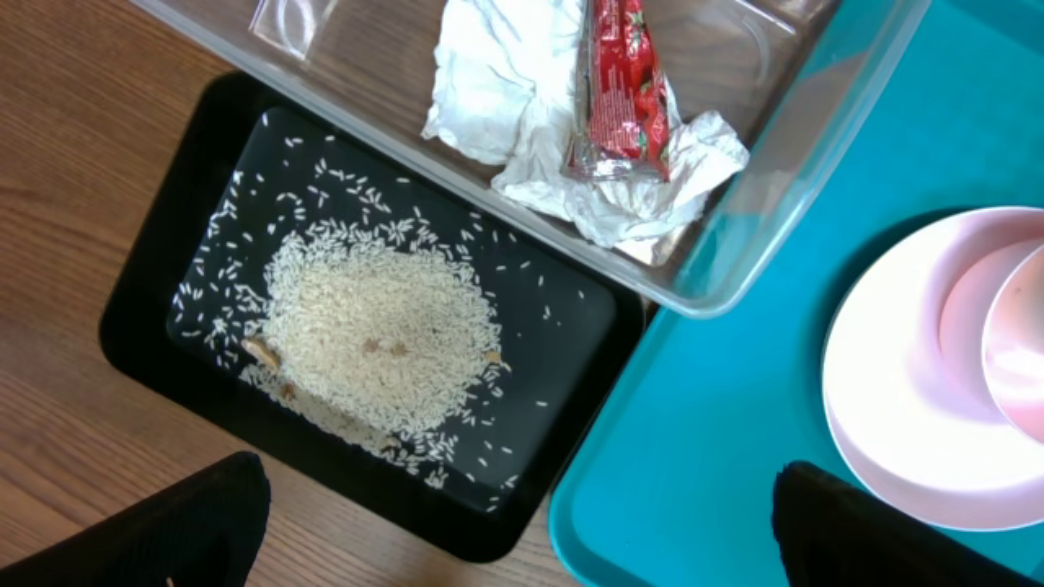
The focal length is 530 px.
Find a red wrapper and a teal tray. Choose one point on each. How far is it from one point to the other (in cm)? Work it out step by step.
Red wrapper: at (617, 152), depth: about 25.9 cm
Teal tray: at (712, 413), depth: about 32.4 cm
Offset in the image plane: about 15.8 cm
Depth offset = 32.4 - 25.9 = 6.5 cm
Total distance = sqrt(offset in the image plane^2 + depth offset^2) = sqrt(15.8^2 + 6.5^2) = 17.1 cm
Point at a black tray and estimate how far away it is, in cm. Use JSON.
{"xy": [454, 524], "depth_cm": 33.0}
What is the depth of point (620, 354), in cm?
31.6
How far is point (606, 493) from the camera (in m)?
0.33
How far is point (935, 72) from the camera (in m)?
0.30
